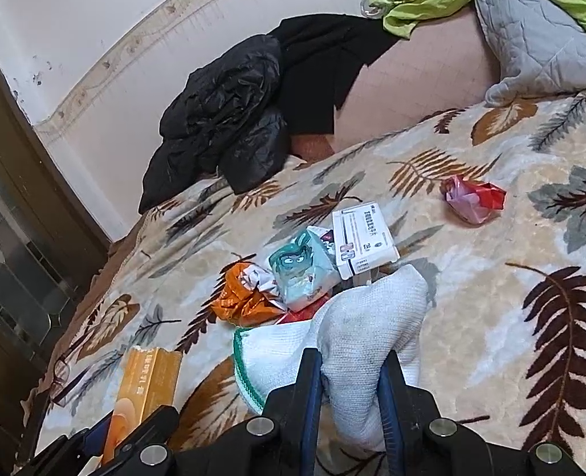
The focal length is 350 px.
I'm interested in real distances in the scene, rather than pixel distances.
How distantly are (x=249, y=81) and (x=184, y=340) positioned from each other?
0.54 meters

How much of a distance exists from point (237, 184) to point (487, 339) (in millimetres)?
605

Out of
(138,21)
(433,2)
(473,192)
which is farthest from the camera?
(138,21)

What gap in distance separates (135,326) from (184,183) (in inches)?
16.63

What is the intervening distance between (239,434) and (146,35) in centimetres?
117.3

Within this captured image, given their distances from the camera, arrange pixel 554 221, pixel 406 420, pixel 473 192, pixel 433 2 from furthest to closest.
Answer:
pixel 433 2
pixel 473 192
pixel 554 221
pixel 406 420

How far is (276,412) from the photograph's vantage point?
83 mm

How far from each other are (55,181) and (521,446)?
4.671 ft

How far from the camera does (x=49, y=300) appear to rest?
0.95 m

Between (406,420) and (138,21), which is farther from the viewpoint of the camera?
(138,21)

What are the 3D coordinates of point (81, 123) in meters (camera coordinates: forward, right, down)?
(1.087, -0.801, -0.433)

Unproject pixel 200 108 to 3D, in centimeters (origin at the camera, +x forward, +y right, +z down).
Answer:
(76.0, -22.2, -30.2)

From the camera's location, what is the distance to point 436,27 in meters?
0.59

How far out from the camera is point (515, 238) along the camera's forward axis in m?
0.26

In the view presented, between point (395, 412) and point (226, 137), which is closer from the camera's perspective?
point (395, 412)

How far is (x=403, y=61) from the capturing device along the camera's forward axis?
0.62m

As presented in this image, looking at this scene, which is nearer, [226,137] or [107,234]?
[226,137]

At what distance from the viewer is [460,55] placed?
579 millimetres

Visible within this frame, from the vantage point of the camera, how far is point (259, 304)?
1.142 feet

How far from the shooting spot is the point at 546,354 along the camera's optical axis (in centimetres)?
16.8

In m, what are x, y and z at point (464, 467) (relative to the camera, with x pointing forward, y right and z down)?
(0.053, 0.033, 0.047)

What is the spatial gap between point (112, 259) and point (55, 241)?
44.0 cm

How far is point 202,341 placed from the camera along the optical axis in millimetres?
382
